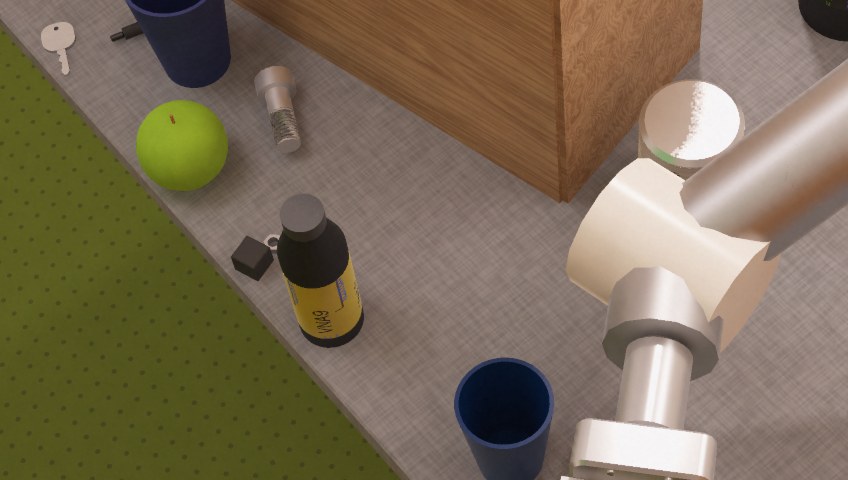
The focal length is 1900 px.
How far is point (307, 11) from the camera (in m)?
1.476
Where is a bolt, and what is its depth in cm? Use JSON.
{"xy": [279, 105], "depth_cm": 147.3}
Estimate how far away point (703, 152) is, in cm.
131.9
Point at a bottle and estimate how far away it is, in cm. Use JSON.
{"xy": [318, 273], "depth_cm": 129.8}
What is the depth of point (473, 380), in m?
1.276
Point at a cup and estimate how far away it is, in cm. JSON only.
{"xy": [505, 417], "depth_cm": 133.1}
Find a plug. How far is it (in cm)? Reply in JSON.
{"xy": [127, 32], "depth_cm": 154.0}
